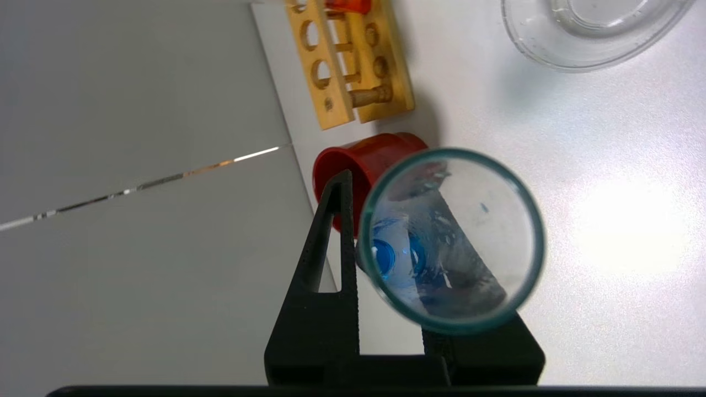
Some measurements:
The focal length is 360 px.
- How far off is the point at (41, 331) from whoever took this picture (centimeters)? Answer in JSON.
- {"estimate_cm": 32.2}
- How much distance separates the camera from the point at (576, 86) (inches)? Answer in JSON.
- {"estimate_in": 9.1}
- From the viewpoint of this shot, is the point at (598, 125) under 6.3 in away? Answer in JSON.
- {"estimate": false}
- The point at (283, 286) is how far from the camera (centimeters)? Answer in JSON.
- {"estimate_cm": 48.2}
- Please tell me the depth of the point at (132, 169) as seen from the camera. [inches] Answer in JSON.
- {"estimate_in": 14.5}
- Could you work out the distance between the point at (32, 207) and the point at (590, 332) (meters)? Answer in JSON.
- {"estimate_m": 0.488}
